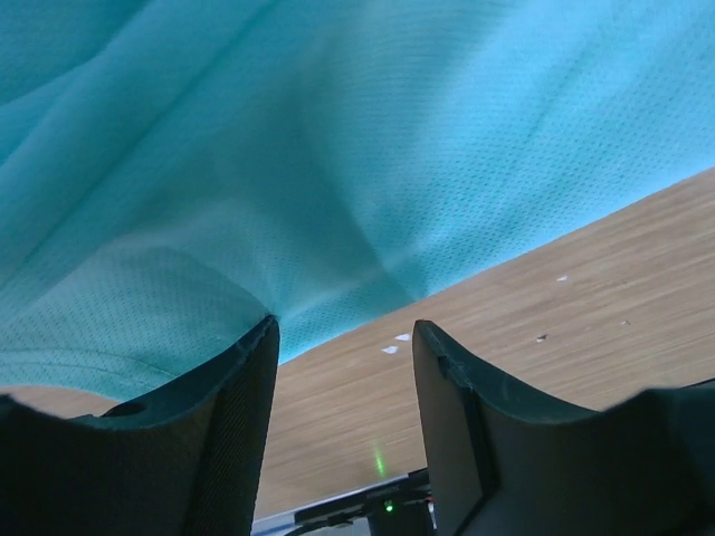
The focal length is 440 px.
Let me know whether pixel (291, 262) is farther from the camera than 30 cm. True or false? false
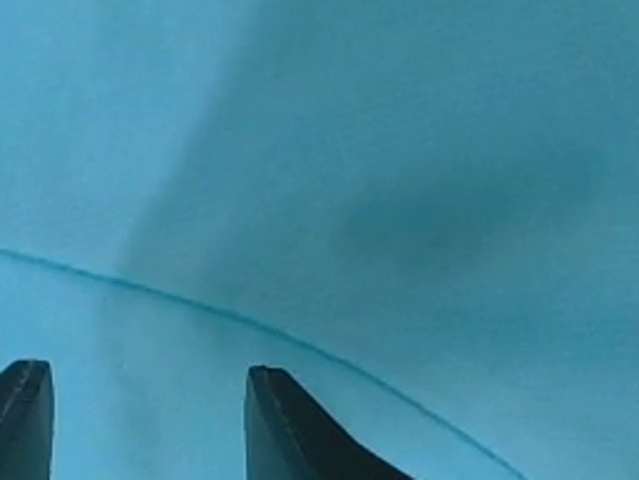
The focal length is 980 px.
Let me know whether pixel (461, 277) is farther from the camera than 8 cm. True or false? true
